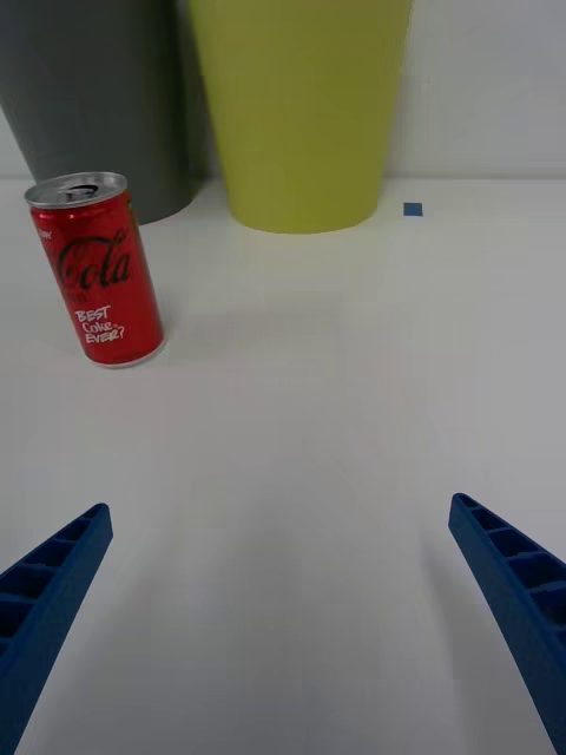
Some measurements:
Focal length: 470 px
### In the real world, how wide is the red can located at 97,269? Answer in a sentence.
Side to side, the width of the red can located at 97,269 is about 4.8 cm.

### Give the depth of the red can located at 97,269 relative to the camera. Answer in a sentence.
The range from the camera to the red can located at 97,269 is 24.2 cm.

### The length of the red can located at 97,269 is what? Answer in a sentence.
At full length, the red can located at 97,269 measures close to 10.9 cm.

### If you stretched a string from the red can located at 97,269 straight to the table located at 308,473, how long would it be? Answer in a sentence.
A string stretched from the red can located at 97,269 to the table located at 308,473 would measure 15.1 cm.

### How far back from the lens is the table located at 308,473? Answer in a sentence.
The table located at 308,473 has a depth from the camera of 21.8 cm.

